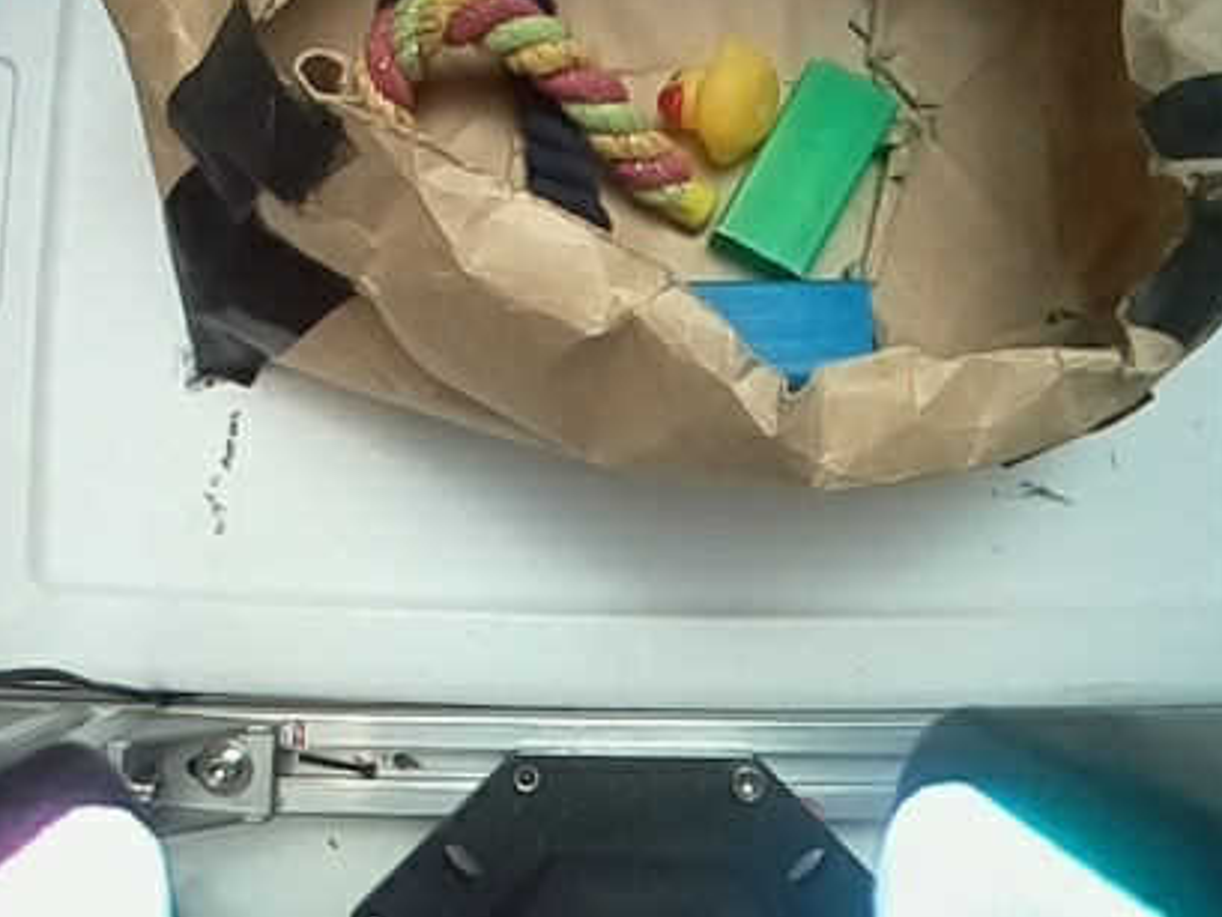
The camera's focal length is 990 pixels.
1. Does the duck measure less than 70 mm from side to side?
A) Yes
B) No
A
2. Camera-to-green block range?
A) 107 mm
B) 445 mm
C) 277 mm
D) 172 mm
C
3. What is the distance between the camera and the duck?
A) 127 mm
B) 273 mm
B
